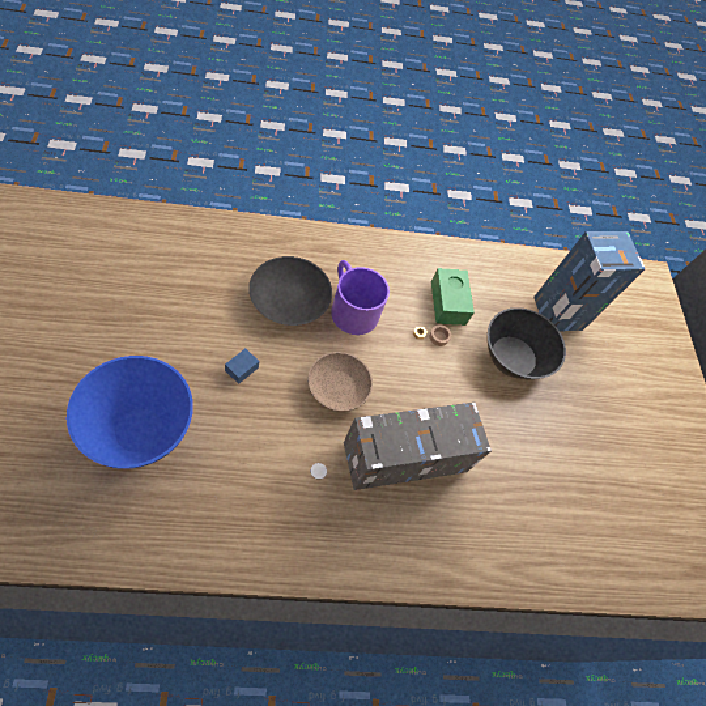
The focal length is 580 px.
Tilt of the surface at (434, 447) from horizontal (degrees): 0
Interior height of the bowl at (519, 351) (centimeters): 4.9
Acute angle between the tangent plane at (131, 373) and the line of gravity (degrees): 26
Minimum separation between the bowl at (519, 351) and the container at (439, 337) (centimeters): 5.7
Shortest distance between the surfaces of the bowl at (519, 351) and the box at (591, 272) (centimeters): 2.1
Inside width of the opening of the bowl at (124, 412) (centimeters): 15.1
